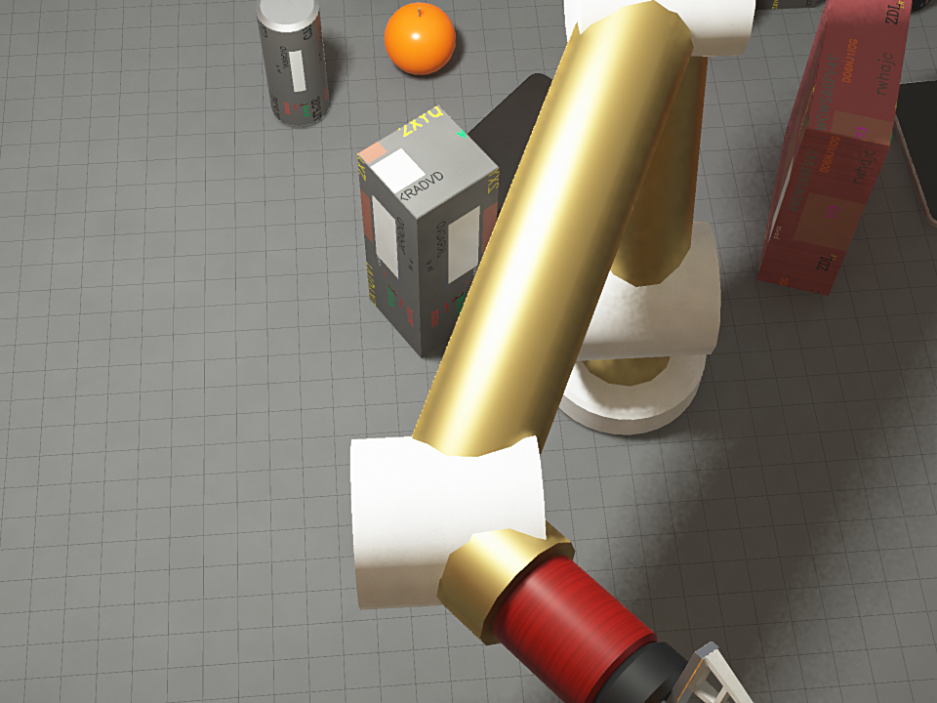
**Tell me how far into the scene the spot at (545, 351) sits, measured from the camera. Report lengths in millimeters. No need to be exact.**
911 mm

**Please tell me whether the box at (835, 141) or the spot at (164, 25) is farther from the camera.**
The spot at (164, 25)

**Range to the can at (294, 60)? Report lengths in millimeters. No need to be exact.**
1292 mm

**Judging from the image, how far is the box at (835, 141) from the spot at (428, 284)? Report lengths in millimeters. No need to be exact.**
322 mm

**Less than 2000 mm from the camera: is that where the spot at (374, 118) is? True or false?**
True

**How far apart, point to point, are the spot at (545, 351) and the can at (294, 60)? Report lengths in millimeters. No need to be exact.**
494 mm

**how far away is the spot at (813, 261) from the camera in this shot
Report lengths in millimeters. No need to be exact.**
1255 mm

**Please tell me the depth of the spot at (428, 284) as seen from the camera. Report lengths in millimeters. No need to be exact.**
1168 mm

